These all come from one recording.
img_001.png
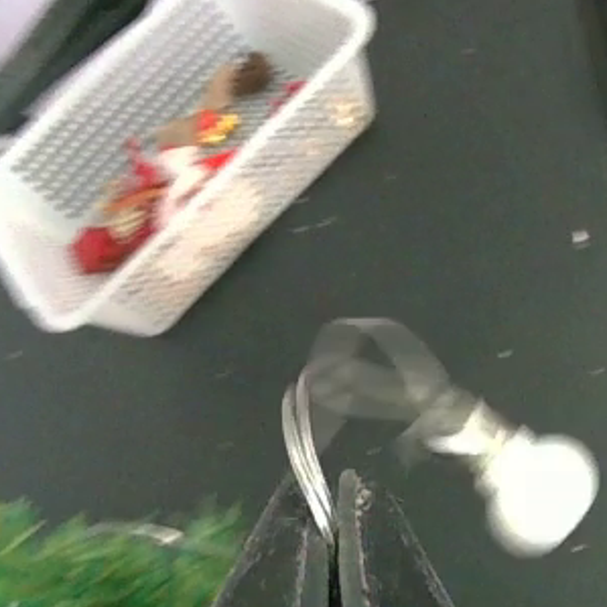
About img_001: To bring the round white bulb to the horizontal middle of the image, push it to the left.
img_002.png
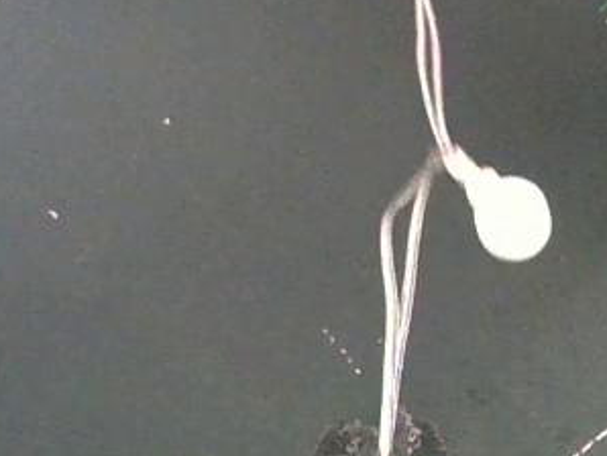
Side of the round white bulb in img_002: right.
